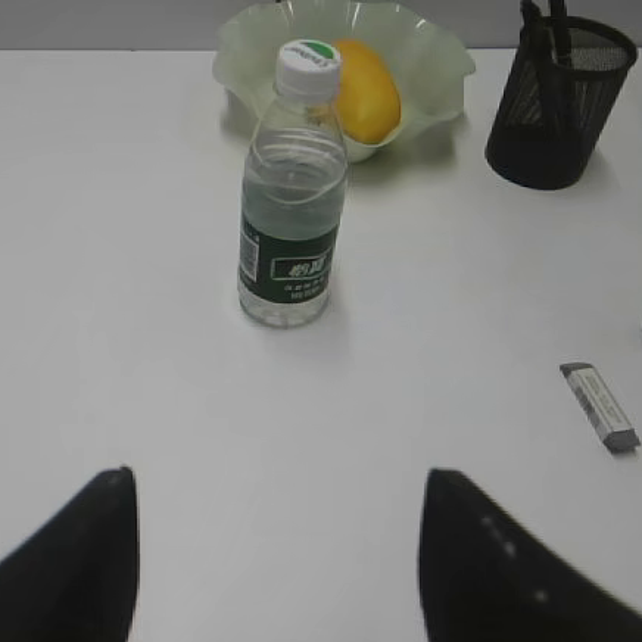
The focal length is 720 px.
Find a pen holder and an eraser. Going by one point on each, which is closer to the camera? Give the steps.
Pen holder: at (552, 111), depth ≈ 52.1 cm
Eraser: at (608, 420), depth ≈ 41.5 cm
Compare the depths: 41.5 < 52.1
Closer to the camera: eraser
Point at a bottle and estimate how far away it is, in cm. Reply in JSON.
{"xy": [295, 165], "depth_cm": 37.8}
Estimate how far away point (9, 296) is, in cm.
46.5
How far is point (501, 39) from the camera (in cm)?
71.1
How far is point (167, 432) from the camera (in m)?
0.405
